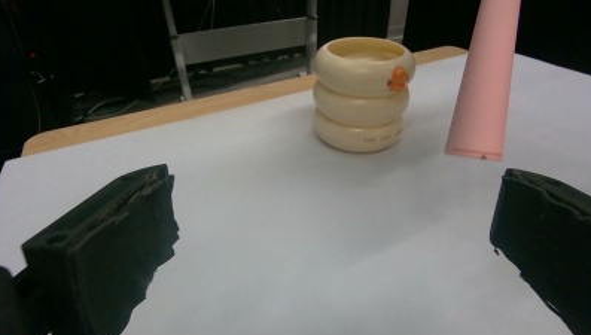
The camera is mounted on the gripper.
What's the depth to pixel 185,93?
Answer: Approximately 168.6 centimetres.
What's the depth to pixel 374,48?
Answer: Approximately 35.2 centimetres.
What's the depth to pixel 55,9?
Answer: Approximately 148.6 centimetres.
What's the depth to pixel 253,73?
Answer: Approximately 211.9 centimetres.
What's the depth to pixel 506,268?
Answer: Approximately 23.0 centimetres.
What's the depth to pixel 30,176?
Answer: Approximately 32.7 centimetres.
